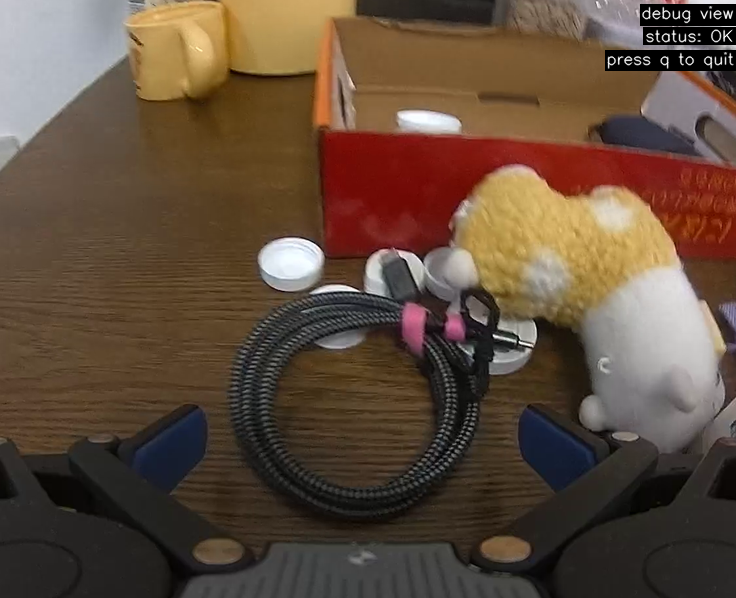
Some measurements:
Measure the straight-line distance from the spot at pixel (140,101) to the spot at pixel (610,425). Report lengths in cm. ~45.1 centimetres
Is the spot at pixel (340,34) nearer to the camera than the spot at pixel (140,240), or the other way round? the spot at pixel (140,240)
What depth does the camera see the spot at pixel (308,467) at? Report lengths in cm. ~16.7 centimetres
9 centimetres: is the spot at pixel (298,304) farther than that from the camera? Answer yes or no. yes
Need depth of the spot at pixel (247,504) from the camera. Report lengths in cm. ~15.5 centimetres
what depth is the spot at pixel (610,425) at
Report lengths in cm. ~16.5 centimetres
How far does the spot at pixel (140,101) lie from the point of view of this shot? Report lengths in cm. ~40.0 centimetres
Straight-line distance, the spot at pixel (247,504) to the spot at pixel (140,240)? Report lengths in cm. ~16.7 centimetres
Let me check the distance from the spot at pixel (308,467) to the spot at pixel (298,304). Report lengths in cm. ~6.3 centimetres
